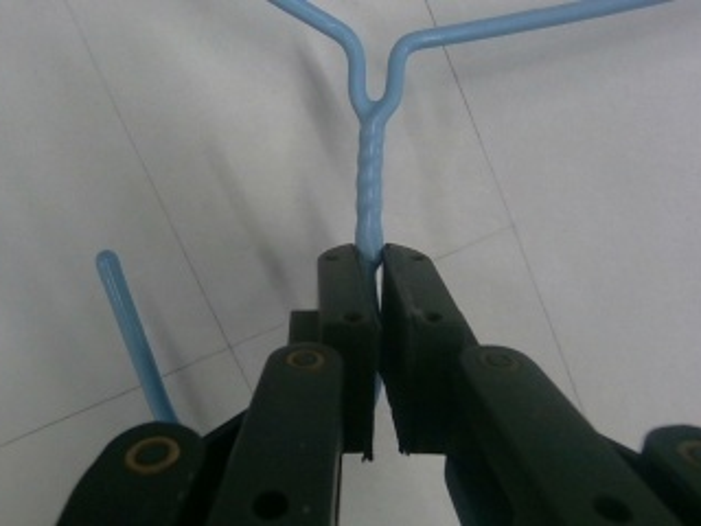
Give the range difference of the hook at <125, 318> relative to the point at <539, 393>. (in centimetres)
Answer: 7.2 centimetres
Let me know the depth of the point at <244, 158>. (in centimetres)
Answer: 13.5 centimetres
How far back from the lens is the point at <653, 198> in centimetres?
Answer: 14.7 centimetres
How far away does the point at <677, 283> sit from the point where this was shot in centimetres?
Answer: 15.2 centimetres
